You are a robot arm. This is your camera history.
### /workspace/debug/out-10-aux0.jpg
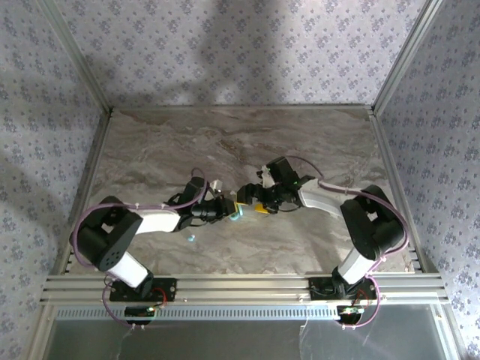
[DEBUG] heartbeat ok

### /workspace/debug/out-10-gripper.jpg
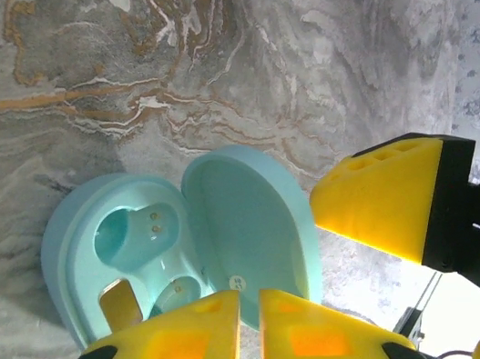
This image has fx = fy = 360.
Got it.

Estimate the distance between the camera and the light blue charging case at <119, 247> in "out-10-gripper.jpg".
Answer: about 3.5 inches
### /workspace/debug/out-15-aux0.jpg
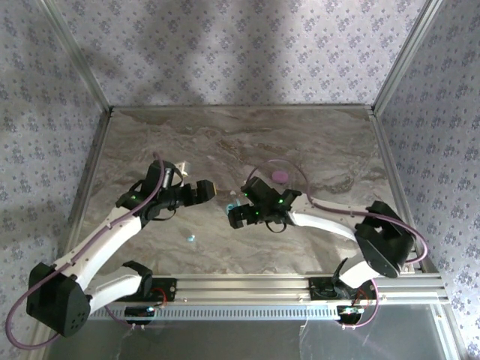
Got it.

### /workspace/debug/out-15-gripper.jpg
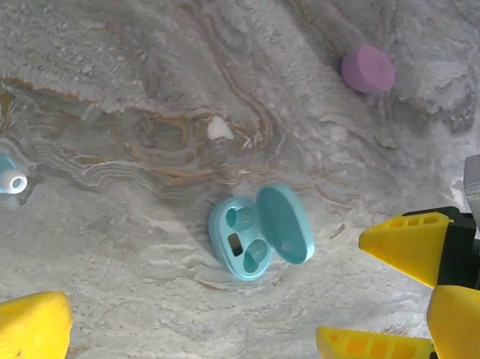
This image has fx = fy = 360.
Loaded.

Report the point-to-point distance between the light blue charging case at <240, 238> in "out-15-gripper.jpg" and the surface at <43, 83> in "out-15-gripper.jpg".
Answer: about 6.0 inches
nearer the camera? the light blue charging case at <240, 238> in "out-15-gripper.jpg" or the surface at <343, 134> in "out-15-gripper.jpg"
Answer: the light blue charging case at <240, 238> in "out-15-gripper.jpg"
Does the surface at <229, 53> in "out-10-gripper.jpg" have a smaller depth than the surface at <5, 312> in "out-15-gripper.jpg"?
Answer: no
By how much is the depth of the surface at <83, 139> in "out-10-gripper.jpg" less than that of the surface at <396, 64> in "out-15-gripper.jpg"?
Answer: 12.4 inches
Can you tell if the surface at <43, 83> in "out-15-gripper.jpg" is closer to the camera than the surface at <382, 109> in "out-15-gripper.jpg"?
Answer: yes
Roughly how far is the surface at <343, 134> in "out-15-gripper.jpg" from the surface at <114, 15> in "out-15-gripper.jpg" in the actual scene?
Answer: about 8.8 inches
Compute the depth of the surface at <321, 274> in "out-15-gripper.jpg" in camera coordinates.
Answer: about 12.2 inches
